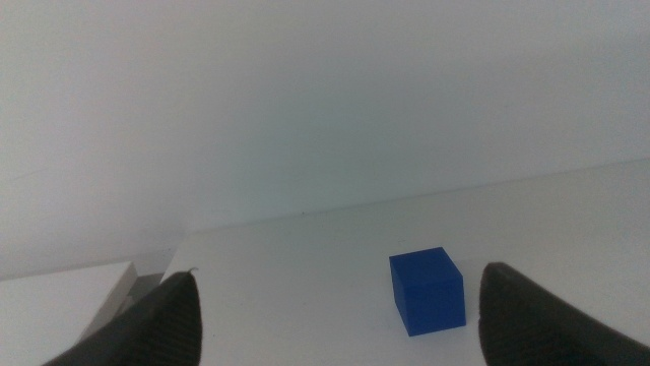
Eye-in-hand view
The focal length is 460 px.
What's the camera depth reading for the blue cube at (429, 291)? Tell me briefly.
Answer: Roughly 0.38 m.
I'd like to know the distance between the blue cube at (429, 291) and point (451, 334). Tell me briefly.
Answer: I get 0.05 m.
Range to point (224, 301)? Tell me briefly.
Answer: 0.49 m, roughly.
